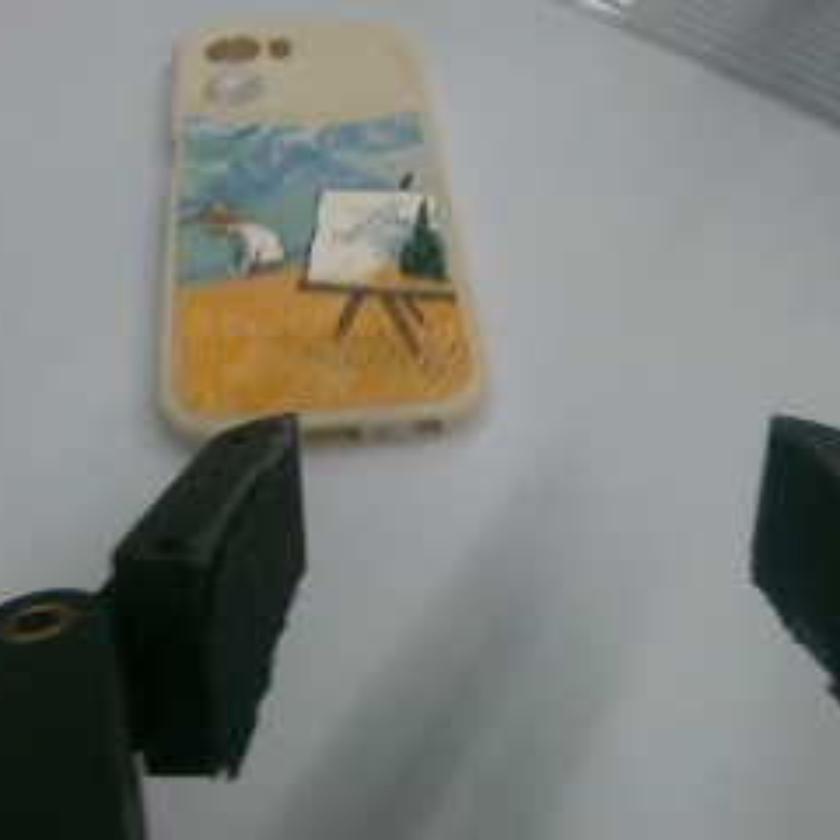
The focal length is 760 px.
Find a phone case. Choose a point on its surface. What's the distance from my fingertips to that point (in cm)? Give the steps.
Where the fingertips would meet: at (530, 470), depth ≈ 11.4 cm
Phone case: at (320, 320), depth ≈ 20.2 cm
Forward = object depth - fingertip depth = 20.2 - 11.4 = 8.8 cm
Right of the fingertips ≈ -4.8 cm
Down from the fingertips ≈ -3.4 cm
Total distance = √(forward² + right² + down²) = √(8.8² + (-4.8)² + (-3.4)²) = 10.6 cm
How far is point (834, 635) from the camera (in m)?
0.084
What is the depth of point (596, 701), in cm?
16.8
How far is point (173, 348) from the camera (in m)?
0.193
